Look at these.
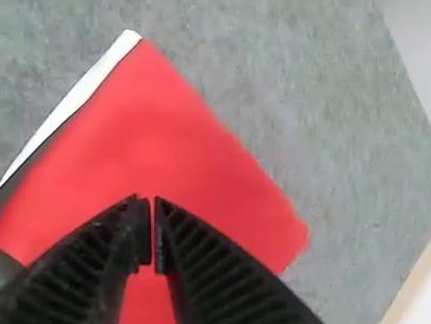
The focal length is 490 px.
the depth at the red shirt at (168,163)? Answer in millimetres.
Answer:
Looks like 298 mm.
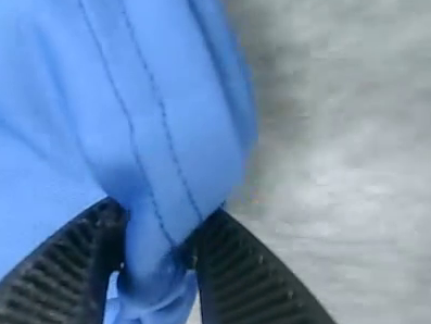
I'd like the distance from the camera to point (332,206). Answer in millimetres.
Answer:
I'd estimate 162 mm.
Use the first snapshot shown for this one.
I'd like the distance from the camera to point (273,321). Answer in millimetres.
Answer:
Approximately 93 mm.
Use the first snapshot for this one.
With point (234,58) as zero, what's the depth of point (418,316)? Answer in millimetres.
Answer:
By about 172 mm.
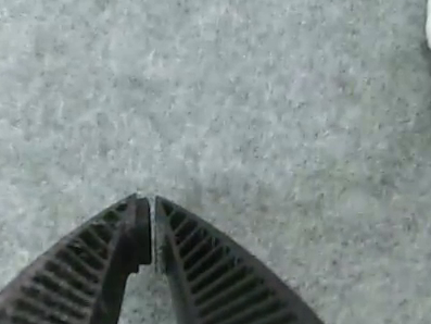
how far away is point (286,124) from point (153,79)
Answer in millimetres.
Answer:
They're about 40 mm apart.
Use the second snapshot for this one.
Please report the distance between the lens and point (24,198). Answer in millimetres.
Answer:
Point (24,198) sits about 156 mm away.
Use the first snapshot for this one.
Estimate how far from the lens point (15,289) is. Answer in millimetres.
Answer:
Estimated at 95 mm.
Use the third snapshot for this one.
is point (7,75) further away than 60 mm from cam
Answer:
yes
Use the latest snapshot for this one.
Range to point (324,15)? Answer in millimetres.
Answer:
147 mm, roughly.
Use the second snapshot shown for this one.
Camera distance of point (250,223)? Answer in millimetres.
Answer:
Around 166 mm.
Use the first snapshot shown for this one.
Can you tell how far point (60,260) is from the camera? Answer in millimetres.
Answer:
Depth: 106 mm.
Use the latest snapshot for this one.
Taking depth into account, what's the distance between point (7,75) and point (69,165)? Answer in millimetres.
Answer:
roughly 30 mm
